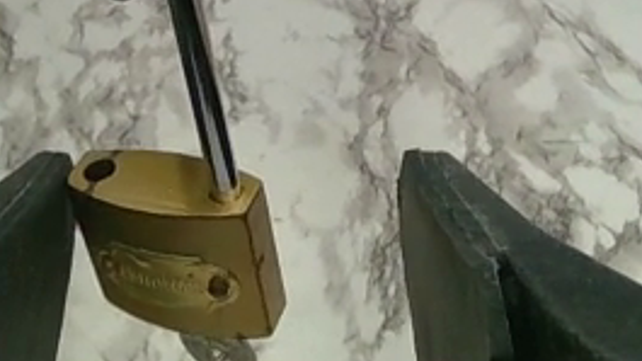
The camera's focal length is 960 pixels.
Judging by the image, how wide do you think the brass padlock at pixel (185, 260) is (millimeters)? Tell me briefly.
The real width of the brass padlock at pixel (185, 260) is roughly 29 millimetres.

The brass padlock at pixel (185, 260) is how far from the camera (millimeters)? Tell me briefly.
From the viewpoint of this photo, the brass padlock at pixel (185, 260) is 136 millimetres away.

